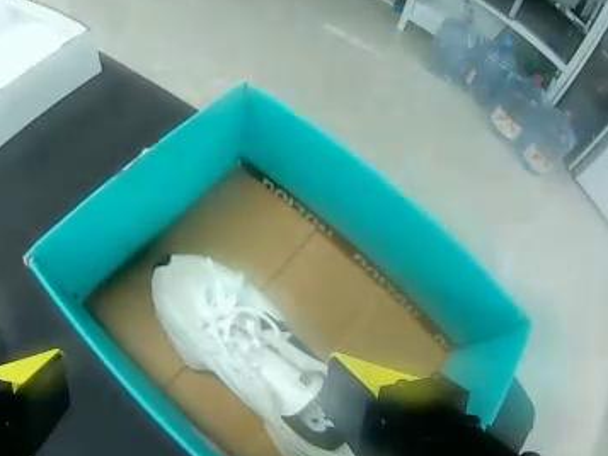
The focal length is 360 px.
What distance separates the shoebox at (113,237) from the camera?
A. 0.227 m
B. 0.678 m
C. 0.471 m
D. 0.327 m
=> D.
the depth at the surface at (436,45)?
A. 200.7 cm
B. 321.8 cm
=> A.
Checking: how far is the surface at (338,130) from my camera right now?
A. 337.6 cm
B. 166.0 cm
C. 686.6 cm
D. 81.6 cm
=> B.
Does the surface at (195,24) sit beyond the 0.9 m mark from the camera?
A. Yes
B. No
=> A.
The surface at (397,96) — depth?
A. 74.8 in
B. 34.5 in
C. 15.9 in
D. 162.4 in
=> A.
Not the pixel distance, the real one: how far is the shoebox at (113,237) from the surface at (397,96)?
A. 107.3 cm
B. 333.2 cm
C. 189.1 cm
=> C.
